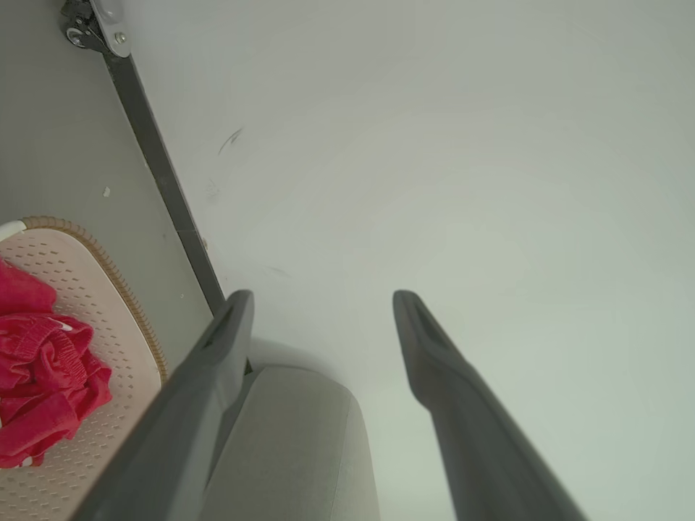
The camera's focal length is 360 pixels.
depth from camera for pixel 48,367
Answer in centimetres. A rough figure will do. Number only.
31
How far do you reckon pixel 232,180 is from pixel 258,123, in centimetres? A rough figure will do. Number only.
12
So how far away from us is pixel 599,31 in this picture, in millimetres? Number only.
419
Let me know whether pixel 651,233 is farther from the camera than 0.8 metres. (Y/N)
N
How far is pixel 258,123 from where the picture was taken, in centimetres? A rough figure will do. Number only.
54
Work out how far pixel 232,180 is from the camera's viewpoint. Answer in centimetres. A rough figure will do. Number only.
60
